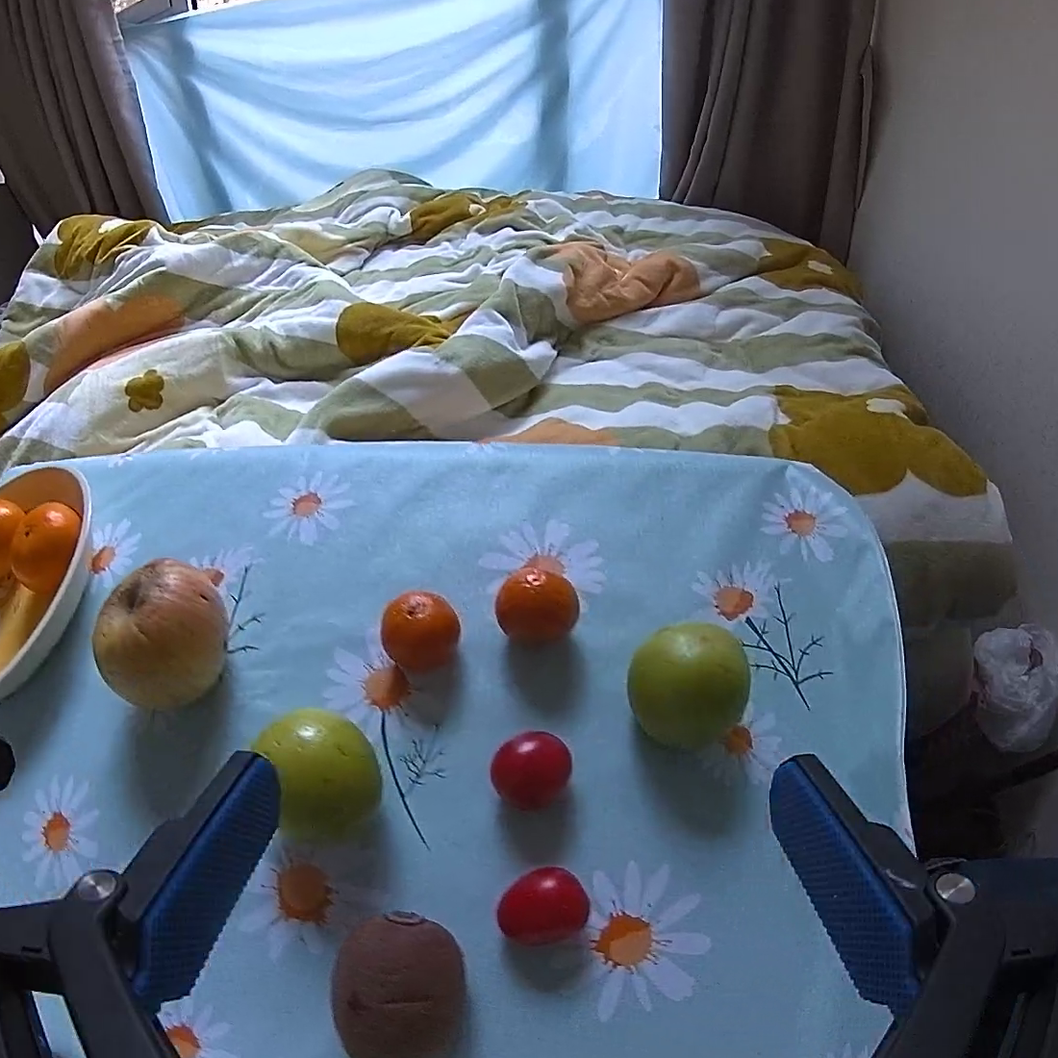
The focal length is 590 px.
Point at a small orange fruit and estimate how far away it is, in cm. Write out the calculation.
Position in the image: (419, 625)
Opposite edges: (420, 591), (420, 671)
Size in pixels = 671 - 591 = 80 px
True size ≈ 3.6 cm
Distance from the camera = focal length × true size / size in pixels = 590 × 3.6 / 80 = 26.6 cm
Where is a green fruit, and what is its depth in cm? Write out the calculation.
Position in the image: (687, 686)
Opposite edges: (689, 622), (689, 748)
Size in pixels = 748 - 622 = 126 px
True size ≈ 5.2 cm
Distance from the camera = focal length × true size / size in pixels = 590 × 5.2 / 126 = 24.3 cm
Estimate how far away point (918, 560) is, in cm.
42.2
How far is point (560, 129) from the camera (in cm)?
109.2
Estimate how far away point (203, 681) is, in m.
0.247
